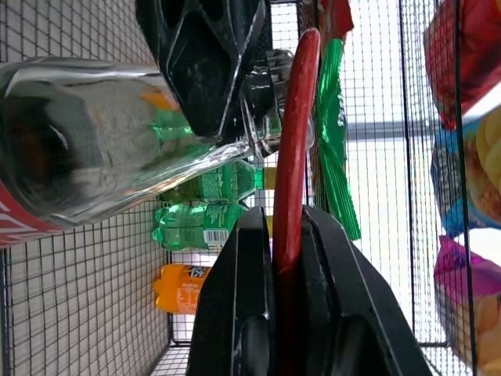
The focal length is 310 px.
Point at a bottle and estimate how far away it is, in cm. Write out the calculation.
Position in the image: (202, 226)
Endpoints: (199, 205), (199, 247)
Span in pixels = 247 - 205 = 42 px
Actual span ≈ 5.6 cm
Distance from the camera = focal length * actual span / span in pixels = 310 * 5.6 / 42 = 41.3 cm
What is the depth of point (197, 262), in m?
0.44
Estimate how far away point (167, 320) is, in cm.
44.6
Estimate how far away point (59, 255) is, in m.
0.23
